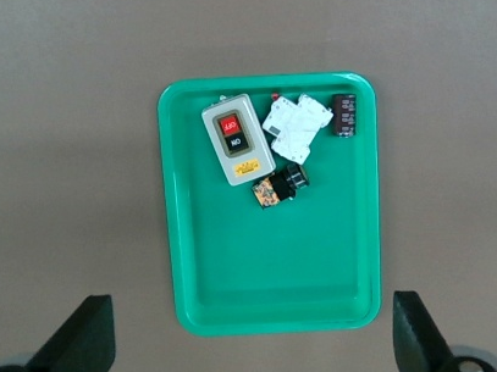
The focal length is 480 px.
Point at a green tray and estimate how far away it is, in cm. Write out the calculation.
Pixel: (291, 265)
Opposite edges: (265, 75), (277, 330)
Apparent size = √((277 - 265)² + (330 - 75)²) = 255 px
Real size ≈ 32.7 cm
Depth = focal length · real size / apparent size = 480 · 32.7 / 255 = 61.6 cm
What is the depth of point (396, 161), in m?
0.607
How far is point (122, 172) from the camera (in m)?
0.607
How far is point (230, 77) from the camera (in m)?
0.585
